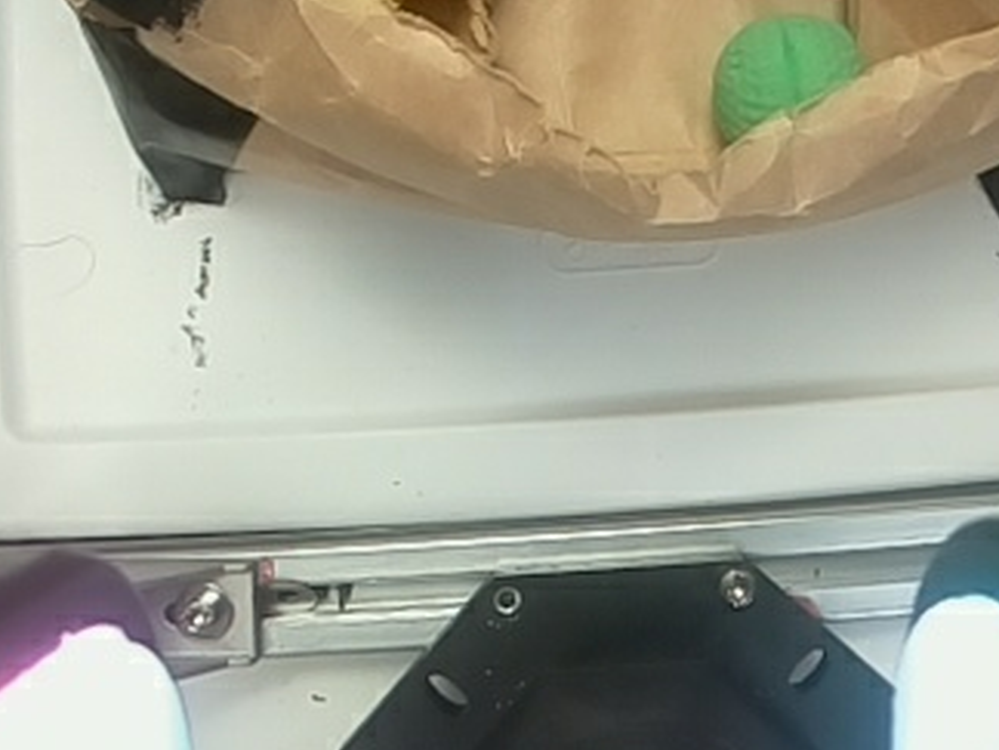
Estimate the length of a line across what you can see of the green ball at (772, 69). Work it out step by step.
True size ≈ 3.8 cm
Opposite edges: (714, 99), (849, 31)
Apparent size = √((849 - 714)² + (99 - 31)²) = 151 px
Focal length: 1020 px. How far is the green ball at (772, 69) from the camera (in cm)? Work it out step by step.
Distance = focal length · true size / apparent size = 1020 · 3.8 / 151 = 25.7 cm
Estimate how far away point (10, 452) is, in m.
0.289
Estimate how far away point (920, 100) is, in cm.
15.6
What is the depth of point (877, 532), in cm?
27.1
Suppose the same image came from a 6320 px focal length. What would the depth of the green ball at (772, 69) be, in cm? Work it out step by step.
Distance = focal length · true size / apparent size = 6320 · 3.8 / 151 = 159.0 cm
